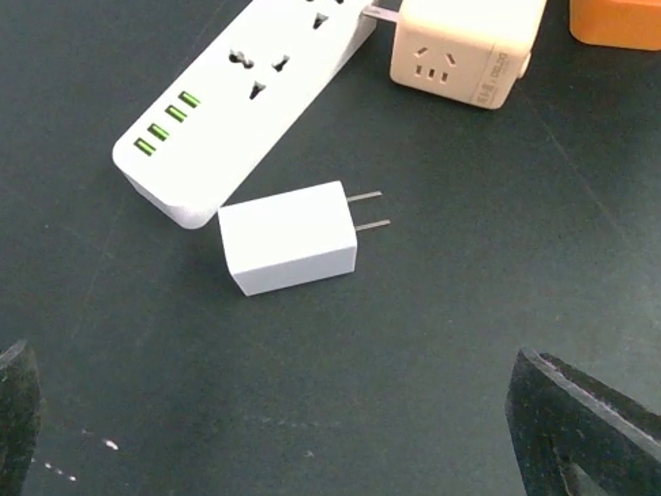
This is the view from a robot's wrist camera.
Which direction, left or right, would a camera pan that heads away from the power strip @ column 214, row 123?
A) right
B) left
A)
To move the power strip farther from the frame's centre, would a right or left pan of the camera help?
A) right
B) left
A)
